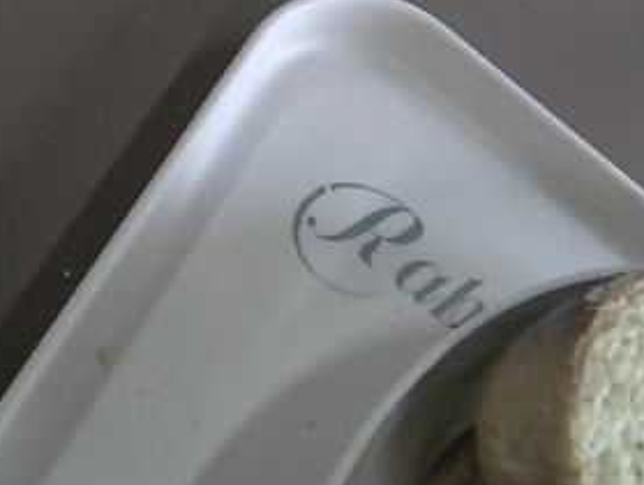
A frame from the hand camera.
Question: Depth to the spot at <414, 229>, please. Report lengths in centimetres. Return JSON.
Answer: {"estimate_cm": 26.0}

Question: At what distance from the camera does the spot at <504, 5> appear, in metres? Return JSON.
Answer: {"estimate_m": 0.301}

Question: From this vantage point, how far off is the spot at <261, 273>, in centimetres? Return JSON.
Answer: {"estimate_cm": 23.6}

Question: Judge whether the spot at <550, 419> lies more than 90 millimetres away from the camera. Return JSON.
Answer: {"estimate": true}

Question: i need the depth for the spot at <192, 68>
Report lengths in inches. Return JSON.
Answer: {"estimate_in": 9.6}

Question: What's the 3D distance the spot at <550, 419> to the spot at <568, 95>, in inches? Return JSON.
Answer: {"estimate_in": 5.4}

